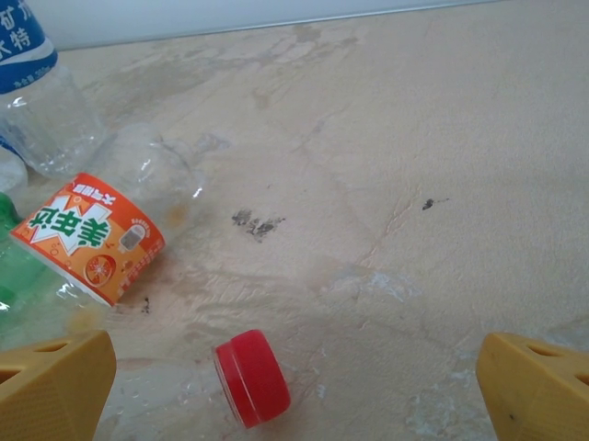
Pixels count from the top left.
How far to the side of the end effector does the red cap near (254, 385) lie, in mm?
14 mm left.
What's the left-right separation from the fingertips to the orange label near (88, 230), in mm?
93 mm left.
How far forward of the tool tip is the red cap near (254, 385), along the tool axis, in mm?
15 mm.
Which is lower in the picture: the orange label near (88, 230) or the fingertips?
The fingertips.
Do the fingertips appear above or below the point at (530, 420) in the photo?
Above.
